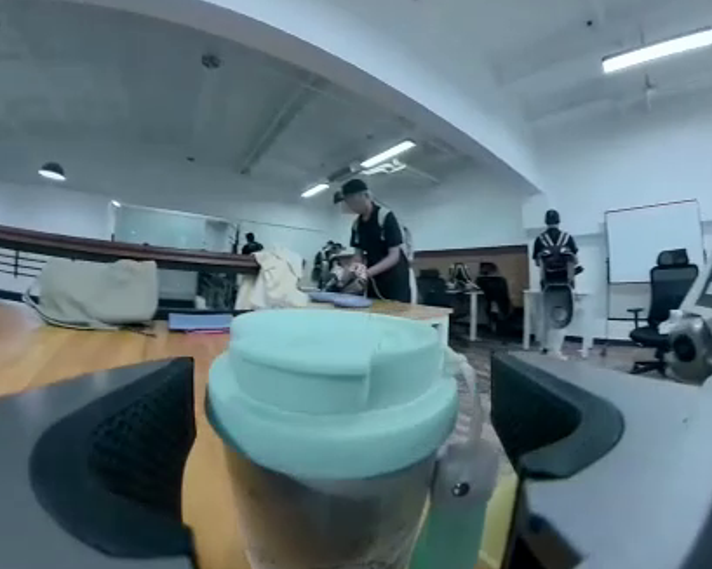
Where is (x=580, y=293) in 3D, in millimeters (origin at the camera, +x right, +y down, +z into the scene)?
(2913, 239, 2850)

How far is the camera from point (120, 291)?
58.4cm

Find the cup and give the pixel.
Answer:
(328, 481)

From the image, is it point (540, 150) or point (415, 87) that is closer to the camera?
point (415, 87)

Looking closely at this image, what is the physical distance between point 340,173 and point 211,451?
5.066m

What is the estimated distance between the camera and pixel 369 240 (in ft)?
6.477

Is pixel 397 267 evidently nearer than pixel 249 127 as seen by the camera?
Yes

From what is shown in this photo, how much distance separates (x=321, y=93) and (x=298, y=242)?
11.802 feet

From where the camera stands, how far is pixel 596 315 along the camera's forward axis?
107.32 inches

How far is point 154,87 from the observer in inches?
96.14

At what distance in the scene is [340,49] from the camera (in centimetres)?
112.6

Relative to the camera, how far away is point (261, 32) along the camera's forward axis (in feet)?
2.969

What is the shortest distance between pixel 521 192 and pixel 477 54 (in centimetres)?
198.4

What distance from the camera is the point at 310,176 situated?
5.713 metres

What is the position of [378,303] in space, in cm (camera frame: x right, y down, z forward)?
(14.9, 13.0, 175.8)

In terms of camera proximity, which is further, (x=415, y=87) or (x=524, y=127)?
(x=524, y=127)

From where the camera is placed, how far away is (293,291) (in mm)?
1040

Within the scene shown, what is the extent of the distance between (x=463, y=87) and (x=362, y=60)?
4.320ft
